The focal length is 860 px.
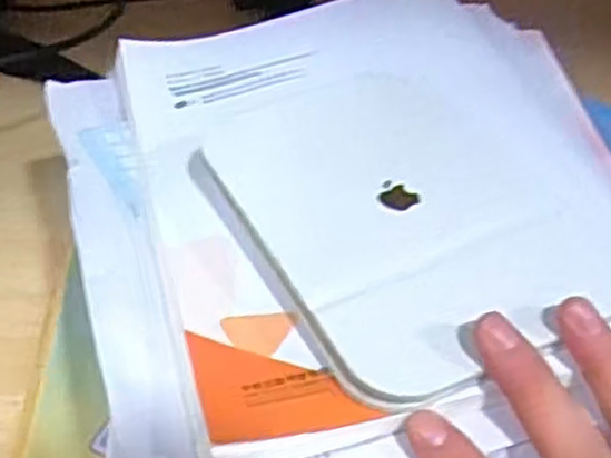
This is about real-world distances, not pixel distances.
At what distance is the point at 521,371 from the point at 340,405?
57 mm

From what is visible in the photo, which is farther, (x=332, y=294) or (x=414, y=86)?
(x=414, y=86)

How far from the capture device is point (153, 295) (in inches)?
12.89

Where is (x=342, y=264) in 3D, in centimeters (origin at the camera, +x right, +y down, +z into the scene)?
(1.3, 1.2, 30.4)

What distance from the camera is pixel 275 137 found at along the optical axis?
0.361m

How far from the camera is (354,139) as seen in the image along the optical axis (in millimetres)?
357

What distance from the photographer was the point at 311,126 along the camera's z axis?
36.6 centimetres

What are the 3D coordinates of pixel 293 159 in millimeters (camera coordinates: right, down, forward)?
(-5, -28, 349)

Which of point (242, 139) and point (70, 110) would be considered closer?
point (242, 139)

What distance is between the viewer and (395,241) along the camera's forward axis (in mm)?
312

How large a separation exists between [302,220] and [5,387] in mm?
181

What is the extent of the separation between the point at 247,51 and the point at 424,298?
196mm

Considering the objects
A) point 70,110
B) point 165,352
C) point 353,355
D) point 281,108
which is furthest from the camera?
point 70,110

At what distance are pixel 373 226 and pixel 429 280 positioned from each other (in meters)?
0.032

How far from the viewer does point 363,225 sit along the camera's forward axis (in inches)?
12.52

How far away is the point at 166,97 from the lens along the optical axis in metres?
0.416

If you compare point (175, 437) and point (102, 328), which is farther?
point (102, 328)

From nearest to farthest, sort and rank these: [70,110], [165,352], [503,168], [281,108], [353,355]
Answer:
[353,355] < [165,352] < [503,168] < [281,108] < [70,110]

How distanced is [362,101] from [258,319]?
12.3 cm

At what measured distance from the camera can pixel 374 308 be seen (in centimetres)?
29.0

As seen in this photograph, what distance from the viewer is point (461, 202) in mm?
325

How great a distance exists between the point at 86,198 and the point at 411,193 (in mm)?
143

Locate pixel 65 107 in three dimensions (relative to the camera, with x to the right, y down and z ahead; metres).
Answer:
(-0.120, -0.061, 0.425)
